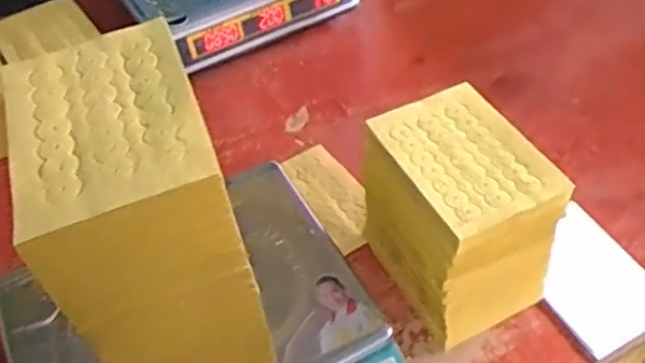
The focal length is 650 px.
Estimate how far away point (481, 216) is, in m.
0.58
